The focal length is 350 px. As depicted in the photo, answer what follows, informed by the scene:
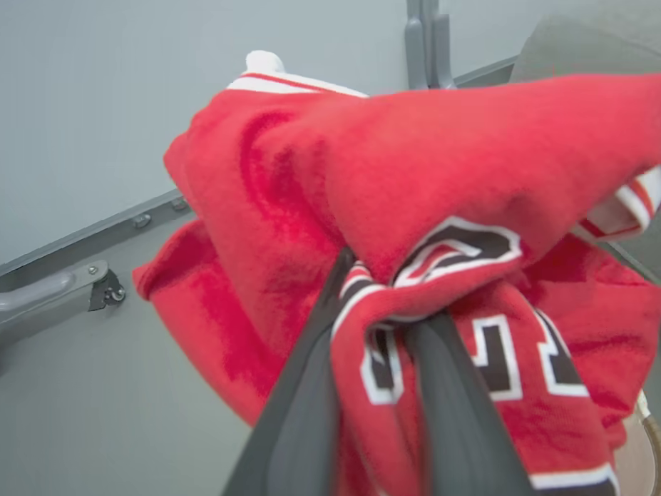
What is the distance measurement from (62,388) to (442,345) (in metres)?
0.73

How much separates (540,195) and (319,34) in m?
0.68

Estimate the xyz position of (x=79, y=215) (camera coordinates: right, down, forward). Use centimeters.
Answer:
(-46.6, -6.0, 68.9)

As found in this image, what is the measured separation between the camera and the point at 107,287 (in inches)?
25.40

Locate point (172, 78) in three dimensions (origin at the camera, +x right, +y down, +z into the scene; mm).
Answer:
(-261, -281, 591)

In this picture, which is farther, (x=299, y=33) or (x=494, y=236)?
(x=299, y=33)

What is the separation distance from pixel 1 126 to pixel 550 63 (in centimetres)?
78.9

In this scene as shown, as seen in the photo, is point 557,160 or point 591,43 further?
point 591,43

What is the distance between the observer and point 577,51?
1.232ft

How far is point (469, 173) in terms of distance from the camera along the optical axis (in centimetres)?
7.4

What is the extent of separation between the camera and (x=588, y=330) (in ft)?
0.36

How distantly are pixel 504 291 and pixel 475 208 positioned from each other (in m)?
0.02

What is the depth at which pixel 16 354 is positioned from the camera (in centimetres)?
66.3

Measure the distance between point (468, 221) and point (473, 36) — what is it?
0.87 metres

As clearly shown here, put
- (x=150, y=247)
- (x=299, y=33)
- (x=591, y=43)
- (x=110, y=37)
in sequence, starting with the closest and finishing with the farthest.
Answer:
(x=591, y=43) < (x=110, y=37) < (x=299, y=33) < (x=150, y=247)

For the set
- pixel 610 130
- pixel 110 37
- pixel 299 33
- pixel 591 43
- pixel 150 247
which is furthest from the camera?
pixel 150 247

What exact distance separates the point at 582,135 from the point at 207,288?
113 millimetres

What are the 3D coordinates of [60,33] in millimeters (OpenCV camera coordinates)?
(-377, -299, 497)

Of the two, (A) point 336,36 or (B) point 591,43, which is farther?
(A) point 336,36

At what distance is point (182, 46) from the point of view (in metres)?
0.57

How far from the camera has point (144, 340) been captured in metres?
0.62

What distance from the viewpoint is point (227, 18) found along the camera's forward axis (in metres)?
0.56

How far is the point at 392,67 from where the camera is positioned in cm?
72.7
